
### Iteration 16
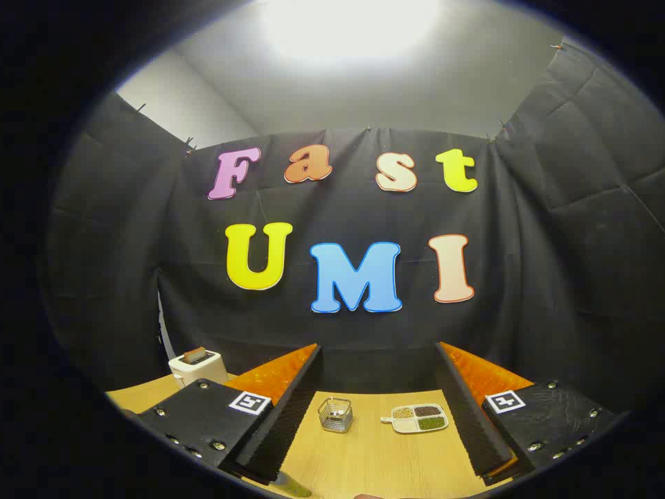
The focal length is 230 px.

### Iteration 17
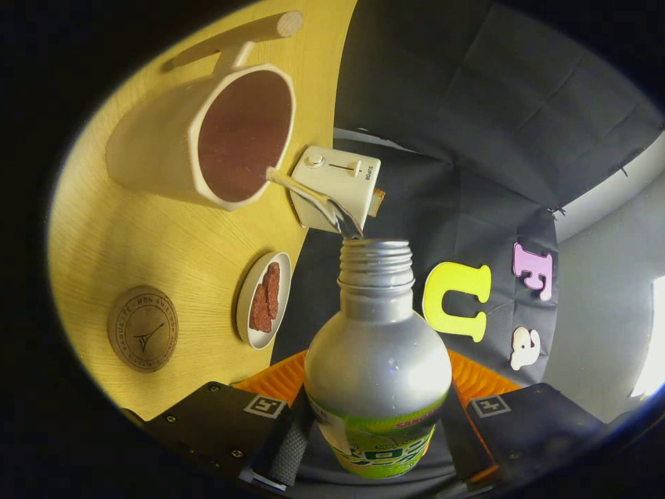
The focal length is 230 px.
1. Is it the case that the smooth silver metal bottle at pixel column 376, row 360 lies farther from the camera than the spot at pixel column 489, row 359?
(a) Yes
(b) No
(b) No
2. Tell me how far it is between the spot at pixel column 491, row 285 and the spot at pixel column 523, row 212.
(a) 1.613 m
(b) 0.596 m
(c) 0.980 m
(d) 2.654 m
(b) 0.596 m
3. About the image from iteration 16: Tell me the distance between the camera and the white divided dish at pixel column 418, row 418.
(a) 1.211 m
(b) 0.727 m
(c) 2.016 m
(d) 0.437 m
(d) 0.437 m
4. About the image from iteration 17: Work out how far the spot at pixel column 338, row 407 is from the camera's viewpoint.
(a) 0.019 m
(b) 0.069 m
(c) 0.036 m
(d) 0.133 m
(b) 0.069 m
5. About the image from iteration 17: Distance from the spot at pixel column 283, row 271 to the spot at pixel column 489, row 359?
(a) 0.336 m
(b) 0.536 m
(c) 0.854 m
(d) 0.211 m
(c) 0.854 m
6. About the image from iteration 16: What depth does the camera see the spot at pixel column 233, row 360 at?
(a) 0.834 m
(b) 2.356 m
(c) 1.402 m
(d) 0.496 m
(a) 0.834 m
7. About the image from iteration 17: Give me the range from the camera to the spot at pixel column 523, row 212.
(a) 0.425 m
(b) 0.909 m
(b) 0.909 m
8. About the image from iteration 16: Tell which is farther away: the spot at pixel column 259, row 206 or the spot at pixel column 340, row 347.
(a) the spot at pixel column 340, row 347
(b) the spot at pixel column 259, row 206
(b) the spot at pixel column 259, row 206
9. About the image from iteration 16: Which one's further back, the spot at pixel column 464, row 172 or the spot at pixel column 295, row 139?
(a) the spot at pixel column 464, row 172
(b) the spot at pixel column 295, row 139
(b) the spot at pixel column 295, row 139
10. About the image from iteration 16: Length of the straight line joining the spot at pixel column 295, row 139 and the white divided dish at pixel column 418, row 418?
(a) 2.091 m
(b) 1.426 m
(b) 1.426 m
